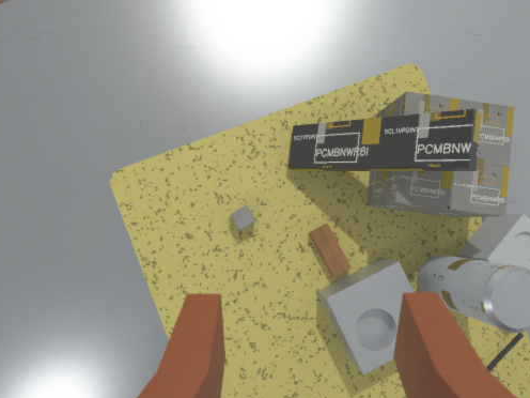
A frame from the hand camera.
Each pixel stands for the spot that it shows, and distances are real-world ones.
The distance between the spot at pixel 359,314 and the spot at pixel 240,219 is 14.8 cm.
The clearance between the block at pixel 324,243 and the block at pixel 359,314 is 0.7 cm.
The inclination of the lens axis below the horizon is 85°.
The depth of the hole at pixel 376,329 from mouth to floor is 1.5 cm.
